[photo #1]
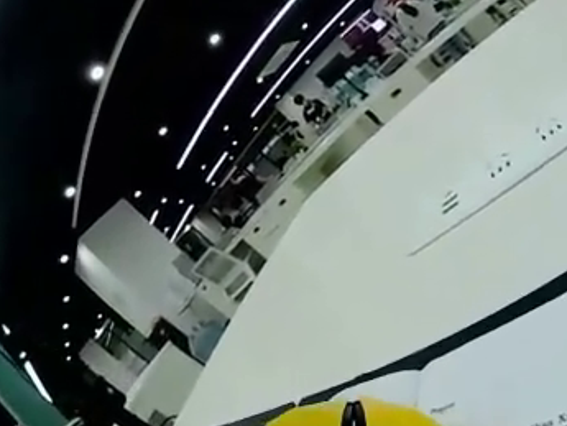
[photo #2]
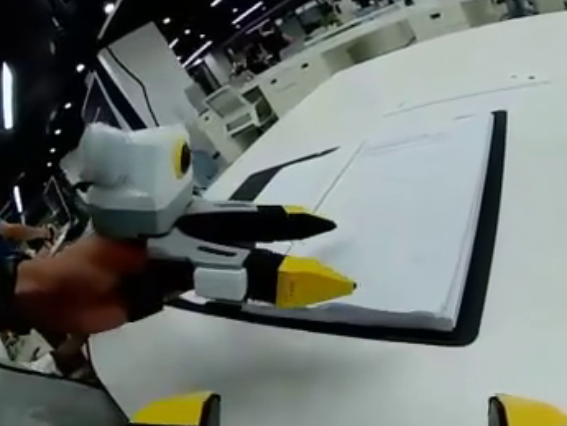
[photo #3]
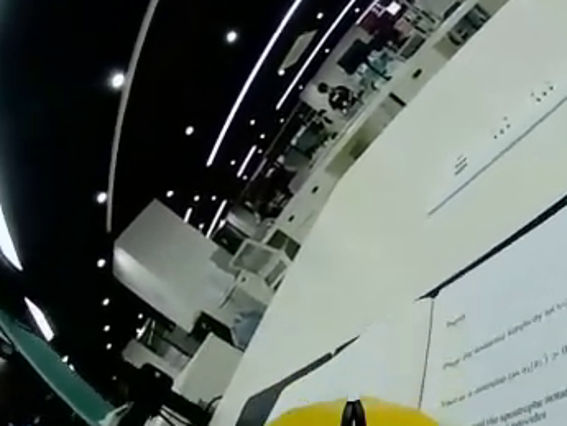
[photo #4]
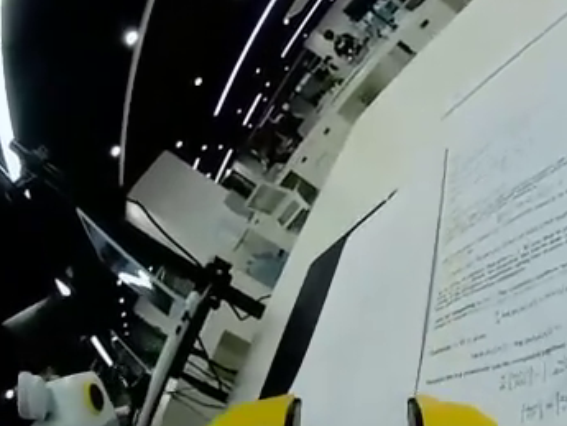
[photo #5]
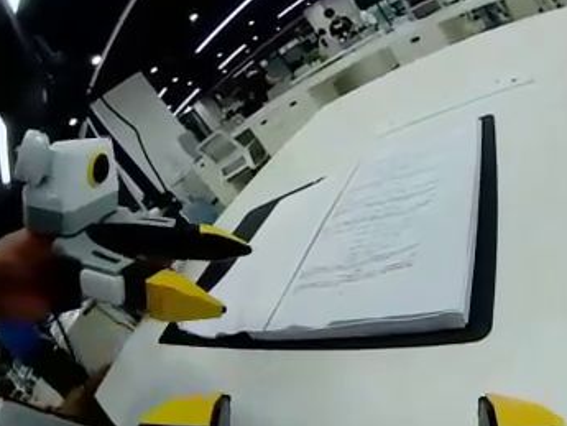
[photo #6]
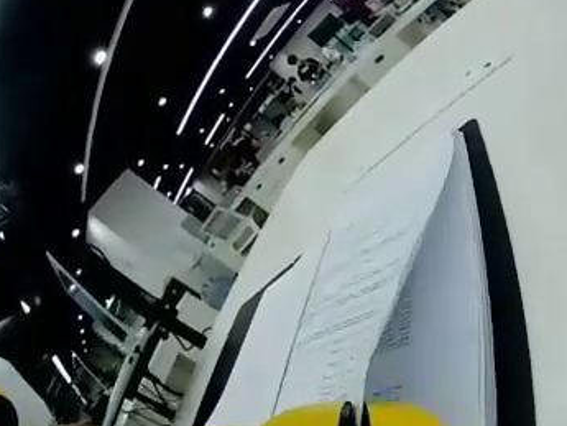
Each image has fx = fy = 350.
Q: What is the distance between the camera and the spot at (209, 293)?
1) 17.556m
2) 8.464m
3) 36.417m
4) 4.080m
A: 4
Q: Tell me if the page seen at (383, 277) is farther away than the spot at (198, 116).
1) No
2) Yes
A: 1
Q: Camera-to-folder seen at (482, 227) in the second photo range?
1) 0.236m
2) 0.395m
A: 1
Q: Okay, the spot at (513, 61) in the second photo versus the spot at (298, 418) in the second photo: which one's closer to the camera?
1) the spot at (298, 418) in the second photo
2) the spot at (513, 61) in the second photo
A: 1
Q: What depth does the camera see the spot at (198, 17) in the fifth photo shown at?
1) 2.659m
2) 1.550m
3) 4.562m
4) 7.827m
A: 3
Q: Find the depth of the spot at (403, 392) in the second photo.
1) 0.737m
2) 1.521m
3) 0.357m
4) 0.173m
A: 4
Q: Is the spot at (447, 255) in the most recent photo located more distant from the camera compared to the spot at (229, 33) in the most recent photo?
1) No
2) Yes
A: 1
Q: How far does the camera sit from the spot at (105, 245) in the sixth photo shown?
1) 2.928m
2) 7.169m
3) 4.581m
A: 3
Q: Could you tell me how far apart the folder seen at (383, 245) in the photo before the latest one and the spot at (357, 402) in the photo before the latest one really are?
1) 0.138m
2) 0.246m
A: 1
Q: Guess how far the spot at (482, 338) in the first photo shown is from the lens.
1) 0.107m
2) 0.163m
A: 1
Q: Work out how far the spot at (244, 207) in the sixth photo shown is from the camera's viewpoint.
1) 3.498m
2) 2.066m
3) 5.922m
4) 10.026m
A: 1
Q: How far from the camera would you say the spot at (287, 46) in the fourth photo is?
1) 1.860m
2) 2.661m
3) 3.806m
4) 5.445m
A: 4
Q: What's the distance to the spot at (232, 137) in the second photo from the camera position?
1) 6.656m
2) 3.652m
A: 2
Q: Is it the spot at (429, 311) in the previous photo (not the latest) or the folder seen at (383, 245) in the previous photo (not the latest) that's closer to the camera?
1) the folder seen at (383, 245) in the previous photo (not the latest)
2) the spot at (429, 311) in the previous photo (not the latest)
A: 2
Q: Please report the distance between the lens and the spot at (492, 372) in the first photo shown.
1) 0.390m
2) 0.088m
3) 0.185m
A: 2
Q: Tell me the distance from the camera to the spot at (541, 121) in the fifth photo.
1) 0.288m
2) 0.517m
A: 1
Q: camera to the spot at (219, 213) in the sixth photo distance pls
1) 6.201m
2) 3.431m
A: 2
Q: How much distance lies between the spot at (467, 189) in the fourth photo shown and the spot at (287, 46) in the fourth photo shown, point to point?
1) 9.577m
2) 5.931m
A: 2
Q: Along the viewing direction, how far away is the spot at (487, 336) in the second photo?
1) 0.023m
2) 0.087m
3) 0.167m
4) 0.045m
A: 3
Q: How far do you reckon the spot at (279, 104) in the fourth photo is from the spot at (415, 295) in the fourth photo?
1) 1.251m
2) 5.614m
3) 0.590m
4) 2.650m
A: 2
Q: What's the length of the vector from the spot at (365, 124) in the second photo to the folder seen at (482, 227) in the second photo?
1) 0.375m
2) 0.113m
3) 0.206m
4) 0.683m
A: 1
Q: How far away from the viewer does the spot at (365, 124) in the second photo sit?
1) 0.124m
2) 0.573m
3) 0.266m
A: 2
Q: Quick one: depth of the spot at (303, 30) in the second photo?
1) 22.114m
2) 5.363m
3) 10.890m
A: 2
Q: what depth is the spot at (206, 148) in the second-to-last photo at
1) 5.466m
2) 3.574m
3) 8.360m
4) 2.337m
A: 2
